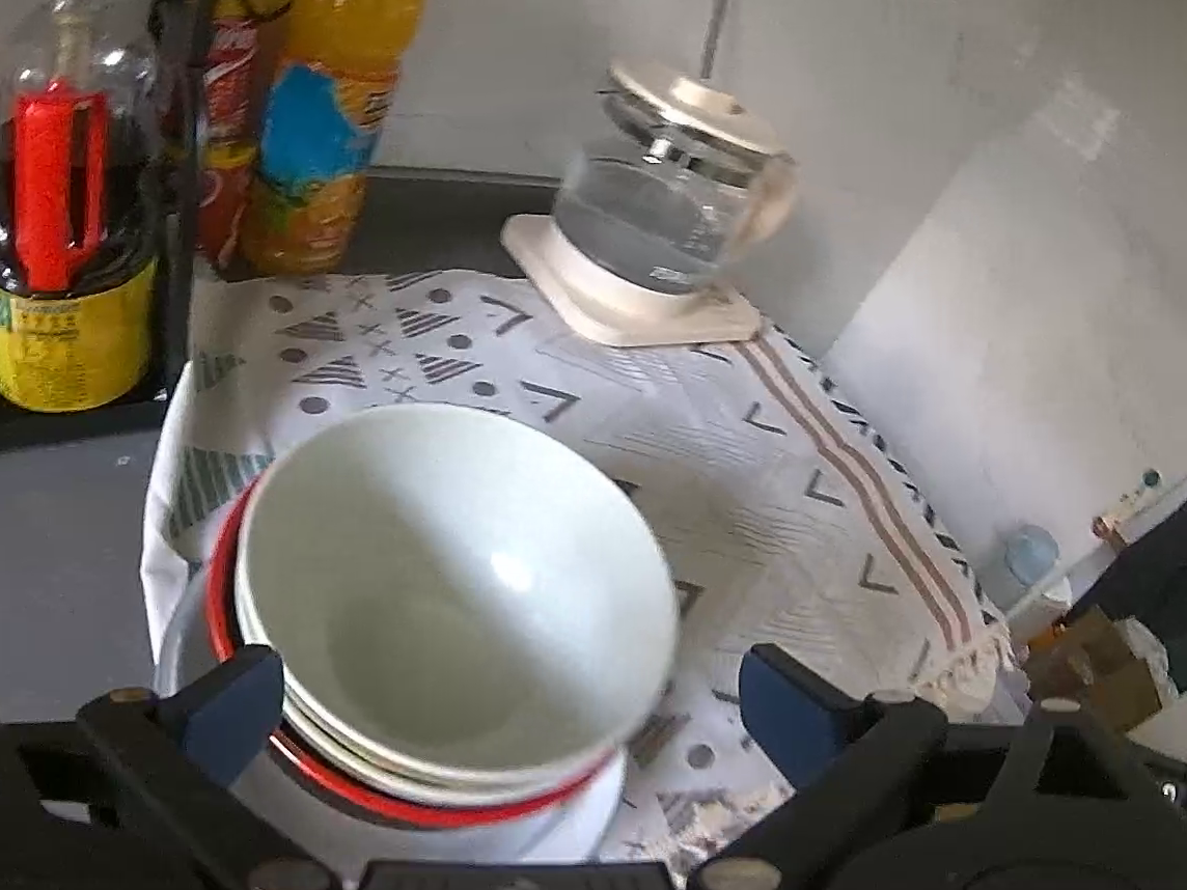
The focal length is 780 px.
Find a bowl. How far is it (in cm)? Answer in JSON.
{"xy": [464, 602], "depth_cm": 31.6}
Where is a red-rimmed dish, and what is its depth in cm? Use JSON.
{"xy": [320, 780], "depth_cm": 22.0}
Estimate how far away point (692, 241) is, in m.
0.559
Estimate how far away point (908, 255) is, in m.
1.130
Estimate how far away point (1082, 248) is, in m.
0.880
